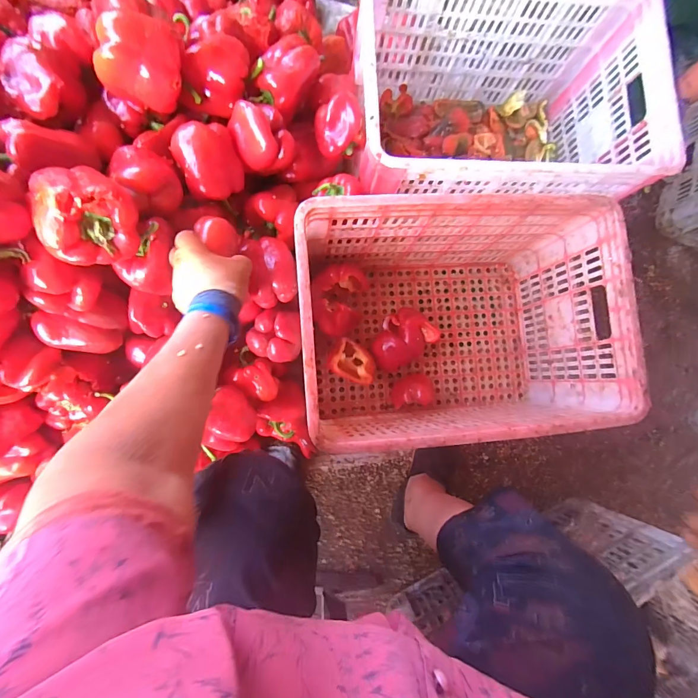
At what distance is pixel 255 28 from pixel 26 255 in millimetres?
528

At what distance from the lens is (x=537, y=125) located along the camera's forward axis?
2.800 ft

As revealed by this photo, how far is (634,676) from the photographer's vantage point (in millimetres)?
322

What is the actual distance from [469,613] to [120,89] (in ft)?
2.51

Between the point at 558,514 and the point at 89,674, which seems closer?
the point at 89,674

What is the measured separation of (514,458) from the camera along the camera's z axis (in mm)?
811

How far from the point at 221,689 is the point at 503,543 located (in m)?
0.39

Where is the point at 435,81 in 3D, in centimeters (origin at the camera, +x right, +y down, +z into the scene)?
(18.8, -58.1, 78.9)

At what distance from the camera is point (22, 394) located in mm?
509

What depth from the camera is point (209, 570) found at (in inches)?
11.70

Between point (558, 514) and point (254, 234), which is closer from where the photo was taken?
point (254, 234)

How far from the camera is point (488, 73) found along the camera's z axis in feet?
2.54

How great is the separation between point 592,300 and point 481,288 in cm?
23.7

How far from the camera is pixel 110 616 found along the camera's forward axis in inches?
6.55

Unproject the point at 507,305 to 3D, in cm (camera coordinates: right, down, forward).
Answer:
(35.9, -9.8, 82.5)

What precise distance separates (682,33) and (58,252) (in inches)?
56.14

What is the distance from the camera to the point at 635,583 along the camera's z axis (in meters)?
0.55

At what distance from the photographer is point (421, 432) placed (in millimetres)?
533

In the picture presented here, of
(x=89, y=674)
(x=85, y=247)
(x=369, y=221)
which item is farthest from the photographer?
(x=369, y=221)

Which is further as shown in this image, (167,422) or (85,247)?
(85,247)

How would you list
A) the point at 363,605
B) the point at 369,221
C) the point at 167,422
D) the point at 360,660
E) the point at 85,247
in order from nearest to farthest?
the point at 360,660 < the point at 167,422 < the point at 85,247 < the point at 369,221 < the point at 363,605

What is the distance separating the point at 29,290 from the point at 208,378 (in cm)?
28.1

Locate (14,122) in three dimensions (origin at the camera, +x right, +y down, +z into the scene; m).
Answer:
(-0.379, -0.257, 0.412)
